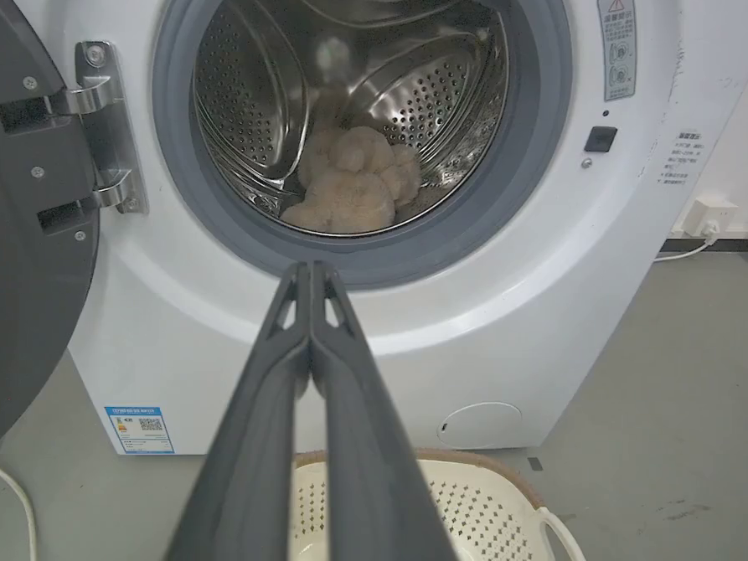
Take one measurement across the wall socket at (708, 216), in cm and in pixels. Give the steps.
Physical size ~ 9.9 cm
Opposite edges: (700, 236), (717, 198)
Size in pixels = sqrt((717 - 700)**2 + (236 - 198)**2) = 42 px
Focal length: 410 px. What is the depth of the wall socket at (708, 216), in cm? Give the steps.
Distance from the camera = focal length * physical size / size in pixels = 410 * 9.9 / 42 = 96.6 cm
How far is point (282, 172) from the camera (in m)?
0.759
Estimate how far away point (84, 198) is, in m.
0.300
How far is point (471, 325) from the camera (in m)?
0.440
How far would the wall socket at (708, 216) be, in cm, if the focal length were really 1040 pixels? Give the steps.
Distance from the camera = focal length * physical size / size in pixels = 1040 * 9.9 / 42 = 245.1 cm
